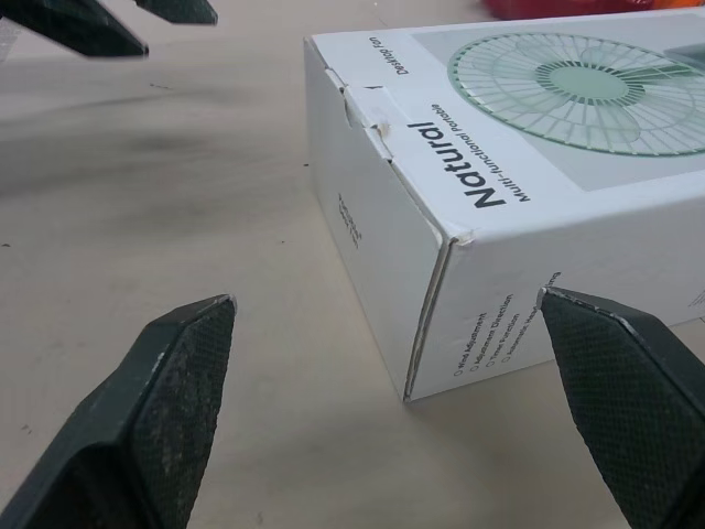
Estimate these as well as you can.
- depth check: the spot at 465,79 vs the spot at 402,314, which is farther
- The spot at 465,79.
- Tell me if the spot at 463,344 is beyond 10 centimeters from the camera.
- Yes.
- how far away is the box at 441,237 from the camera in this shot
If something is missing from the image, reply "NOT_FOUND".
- ~11.2 centimeters.
